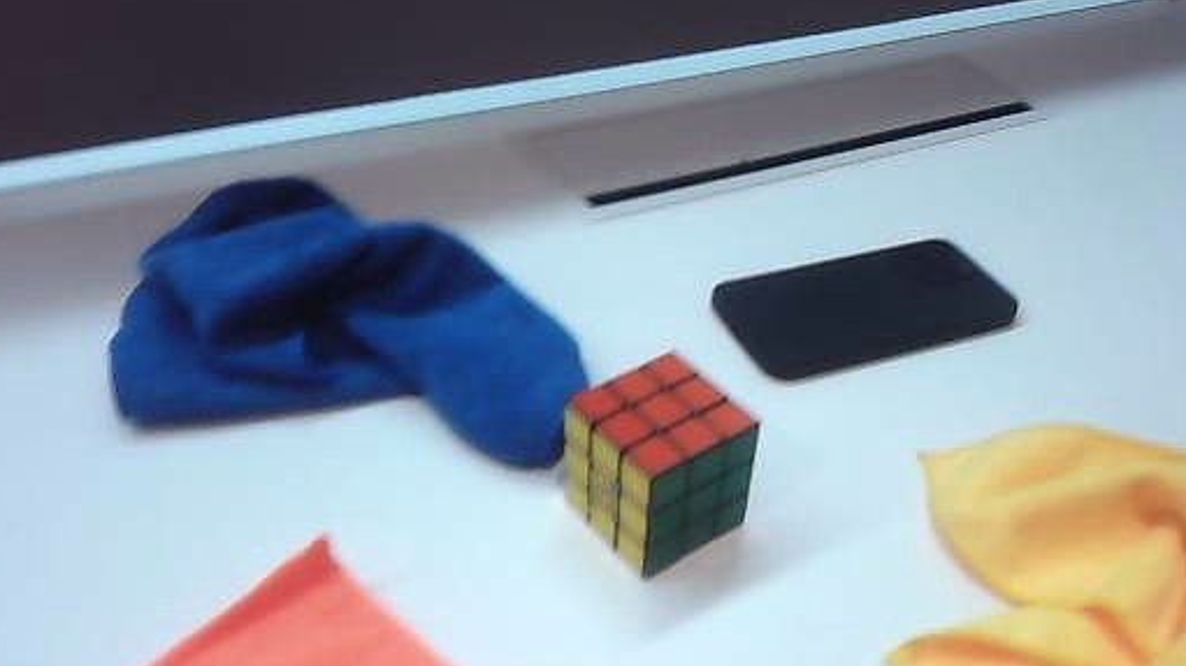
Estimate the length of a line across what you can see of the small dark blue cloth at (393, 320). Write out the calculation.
Real span ~ 20.9 cm
Opposite edges: (136, 292), (572, 340)
Apparent span = sqrt((572 - 136)**2 + (340 - 292)**2) = 439 px
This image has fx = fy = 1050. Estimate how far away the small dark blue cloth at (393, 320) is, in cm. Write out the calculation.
Distance from the camera = focal length * real span / apparent span = 1050 * 20.9 / 439 = 50.0 cm
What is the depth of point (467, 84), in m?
0.685
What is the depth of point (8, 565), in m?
0.409
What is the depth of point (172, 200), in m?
0.604
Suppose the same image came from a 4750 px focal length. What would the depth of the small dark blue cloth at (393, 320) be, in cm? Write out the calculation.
Distance from the camera = focal length * real span / apparent span = 4750 * 20.9 / 439 = 226.1 cm
